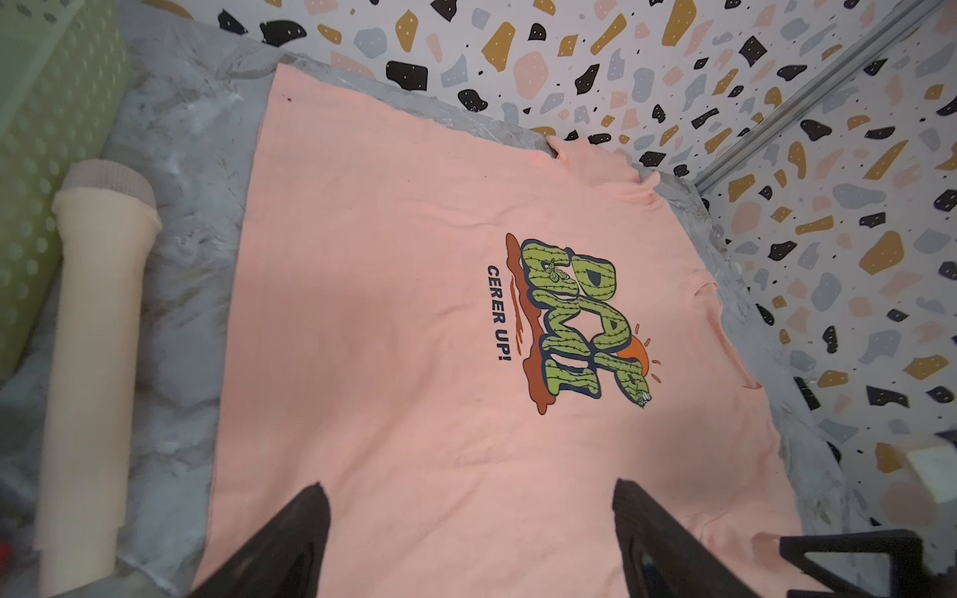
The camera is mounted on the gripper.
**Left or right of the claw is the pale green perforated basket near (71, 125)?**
left

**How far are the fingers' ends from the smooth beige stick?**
0.269 metres

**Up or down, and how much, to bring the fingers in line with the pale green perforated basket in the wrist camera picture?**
up 0.092 metres

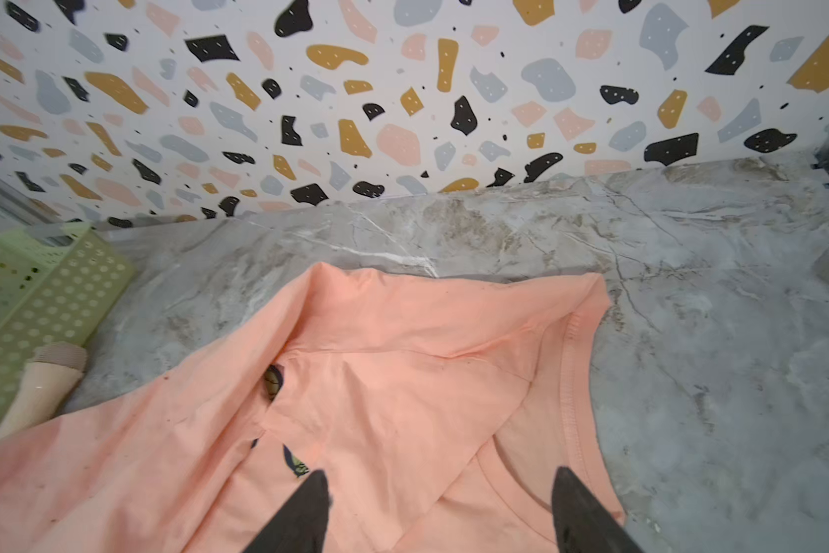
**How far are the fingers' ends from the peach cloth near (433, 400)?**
0.217 metres

